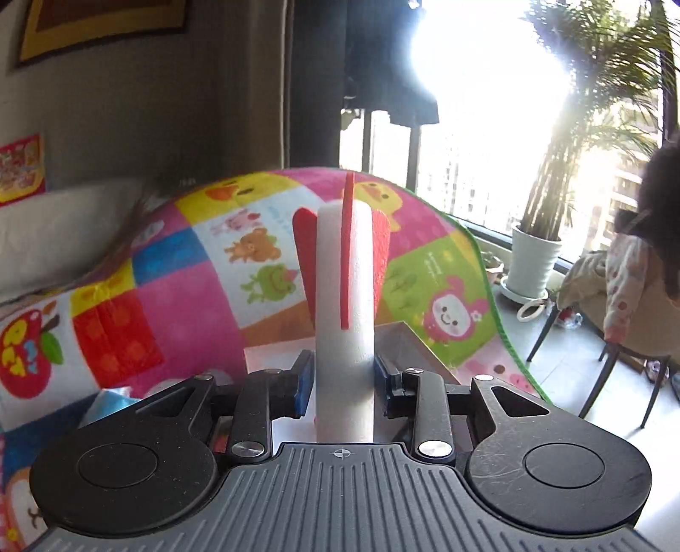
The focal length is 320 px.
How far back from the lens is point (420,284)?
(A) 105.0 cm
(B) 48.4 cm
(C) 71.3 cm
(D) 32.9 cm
B
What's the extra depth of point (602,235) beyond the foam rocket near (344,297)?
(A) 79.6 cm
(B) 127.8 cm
B
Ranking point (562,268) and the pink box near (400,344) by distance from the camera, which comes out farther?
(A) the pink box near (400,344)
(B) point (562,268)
B
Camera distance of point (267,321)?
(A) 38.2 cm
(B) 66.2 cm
A
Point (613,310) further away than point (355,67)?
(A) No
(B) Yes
A
